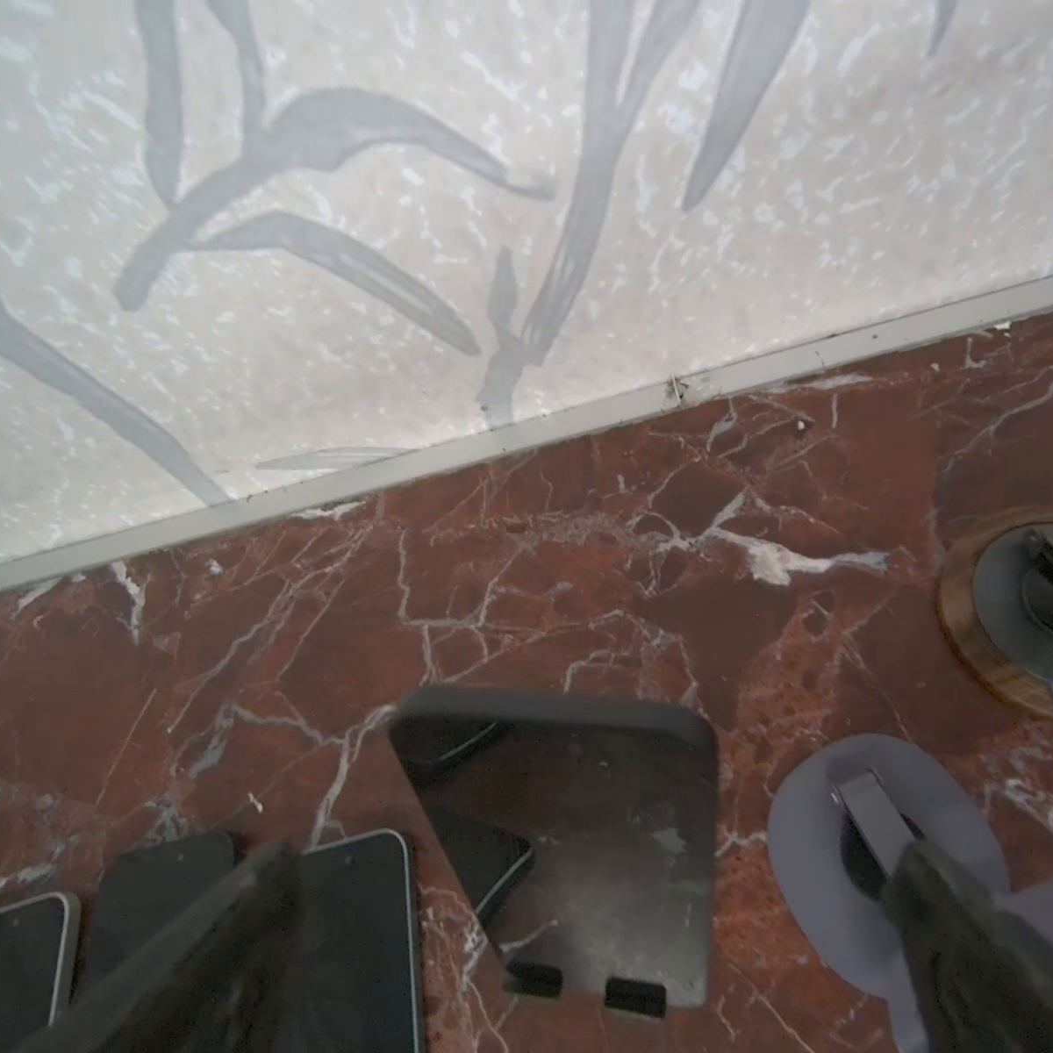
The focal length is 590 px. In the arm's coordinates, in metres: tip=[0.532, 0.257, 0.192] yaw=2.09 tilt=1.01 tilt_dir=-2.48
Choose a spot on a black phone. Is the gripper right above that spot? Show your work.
Black phone: pixel (158, 879)
Spot straight below the gripper: (639, 879)
Error right in the image ≈ -0.243 m
Error up in the image ≈ 0.006 m
Image right, in the arm's axes = (cos(yaw), sin(yaw)) = (cos(2.09), sin(2.09)) = (-0.496, 0.868)
Image up, in the arm's axes = (-sin(yaw), cos(yaw)) = (-0.868, -0.496)
Move = error right · image right + error up · image up = -0.243 · (-0.496, 0.868) + 0.006 · (-0.868, -0.496) = (0.115, -0.214) m
Goal = tip + move = (0.532, 0.257) + (0.115, -0.214) = (0.647, 0.043) m
Length of the move = √(0.115² + (-0.214)²) = 0.243 m
Lined up (within 0.02 m)? 0.243 ≥ 0.02, so no
